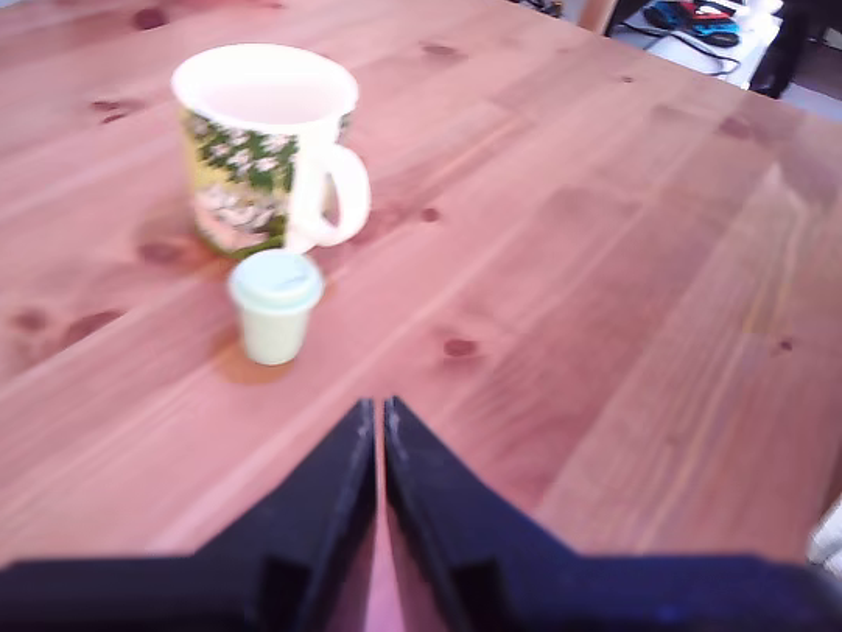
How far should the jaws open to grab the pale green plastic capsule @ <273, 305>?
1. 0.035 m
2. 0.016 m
1.
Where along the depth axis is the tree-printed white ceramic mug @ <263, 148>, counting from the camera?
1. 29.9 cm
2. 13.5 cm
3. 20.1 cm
1.
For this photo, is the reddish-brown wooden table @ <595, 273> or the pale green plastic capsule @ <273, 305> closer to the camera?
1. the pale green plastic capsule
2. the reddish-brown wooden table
1.
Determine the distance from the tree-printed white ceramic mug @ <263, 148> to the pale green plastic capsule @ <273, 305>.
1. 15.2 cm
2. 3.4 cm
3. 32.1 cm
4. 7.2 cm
4.
